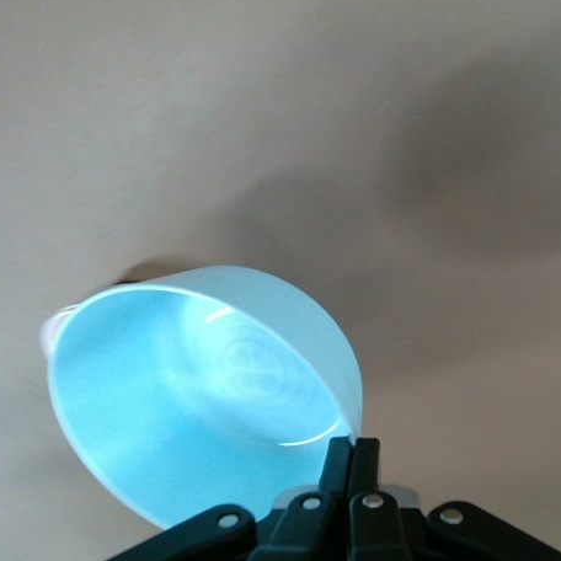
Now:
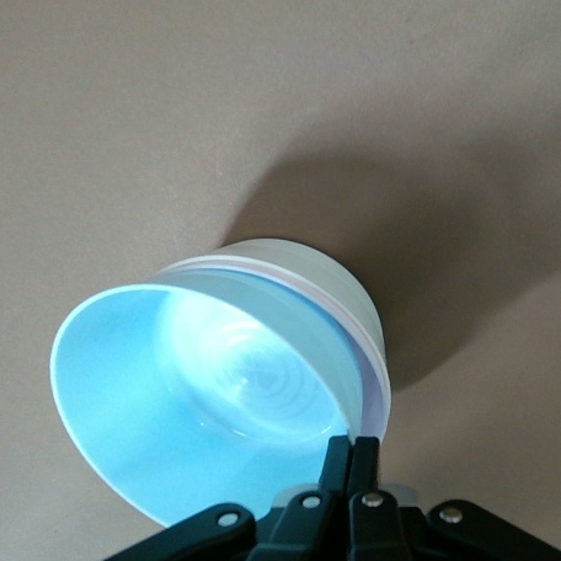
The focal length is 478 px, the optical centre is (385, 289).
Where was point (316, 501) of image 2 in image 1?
on the gripper
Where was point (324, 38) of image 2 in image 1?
[174, 188]
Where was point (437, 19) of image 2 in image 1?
[230, 199]
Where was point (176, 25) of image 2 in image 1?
[96, 156]
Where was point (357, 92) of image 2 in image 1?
[190, 216]
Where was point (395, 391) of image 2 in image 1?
hidden
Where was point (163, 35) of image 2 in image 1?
[88, 158]
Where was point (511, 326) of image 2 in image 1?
hidden
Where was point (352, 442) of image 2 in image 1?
on the gripper
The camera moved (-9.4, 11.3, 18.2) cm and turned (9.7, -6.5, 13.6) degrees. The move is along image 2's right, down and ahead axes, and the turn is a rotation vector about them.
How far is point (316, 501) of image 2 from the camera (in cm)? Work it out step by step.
In image 1: it moves with the camera, so can't triangulate
Estimated depth ≈ 11.7 cm
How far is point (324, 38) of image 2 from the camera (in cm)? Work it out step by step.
In image 1: (174, 188)
Lens distortion: small
With the camera's turn undone = (174, 188) rotated by (-9.7, 6.5, -13.6) degrees = (230, 315)
Shift in y = 315 - 38 = 277 px
Pixels from centre = 315 - 289 = 26 px
Depth = (focal length · move down - pixels from centre · move ahead) / shift = (478 · 11.3 - 26 · 18.2) / 277 = (5401.4 - 473.2) / 277 = 4928.2 / 277 = 17.8 cm
